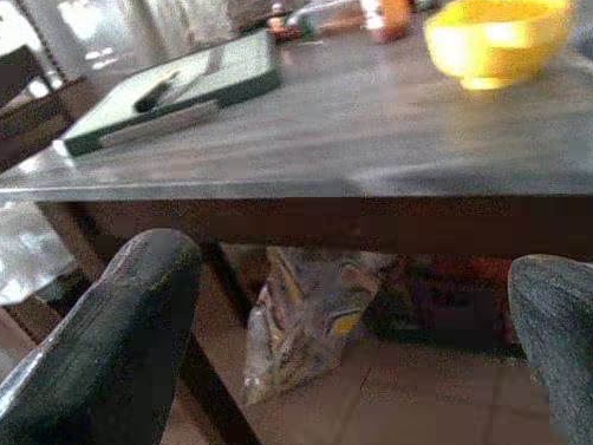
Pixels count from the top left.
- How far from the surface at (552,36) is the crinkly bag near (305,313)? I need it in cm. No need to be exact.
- Approximately 81 centimeters.
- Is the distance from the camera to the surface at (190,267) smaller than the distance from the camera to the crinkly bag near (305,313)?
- yes
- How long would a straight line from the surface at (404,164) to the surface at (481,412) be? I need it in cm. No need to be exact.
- Best guess: 82 centimeters.
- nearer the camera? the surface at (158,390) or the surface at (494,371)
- That's the surface at (158,390).
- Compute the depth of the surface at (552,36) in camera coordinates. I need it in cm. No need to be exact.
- 32 centimeters or so.
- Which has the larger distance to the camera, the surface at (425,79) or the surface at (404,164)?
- That's the surface at (425,79).
